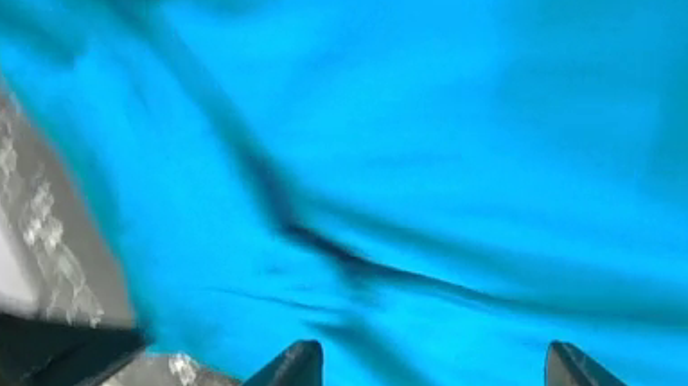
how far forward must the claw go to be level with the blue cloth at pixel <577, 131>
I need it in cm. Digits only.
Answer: 7
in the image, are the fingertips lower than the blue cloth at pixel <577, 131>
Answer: yes
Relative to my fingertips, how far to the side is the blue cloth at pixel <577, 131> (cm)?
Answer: 4 to the right
